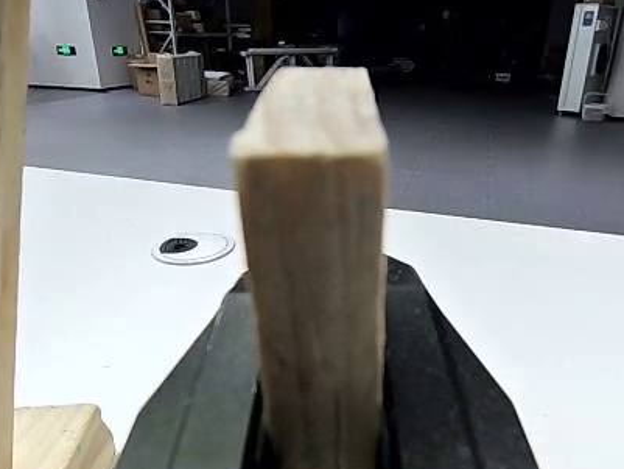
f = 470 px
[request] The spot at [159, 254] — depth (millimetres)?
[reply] 413 mm
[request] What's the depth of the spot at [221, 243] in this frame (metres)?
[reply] 0.430 m
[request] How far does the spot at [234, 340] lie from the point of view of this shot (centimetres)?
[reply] 6.9 cm
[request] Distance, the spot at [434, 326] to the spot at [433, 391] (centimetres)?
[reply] 1.1 cm
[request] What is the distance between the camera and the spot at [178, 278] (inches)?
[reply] 15.0 in
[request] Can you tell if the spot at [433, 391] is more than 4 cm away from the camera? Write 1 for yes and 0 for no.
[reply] 1
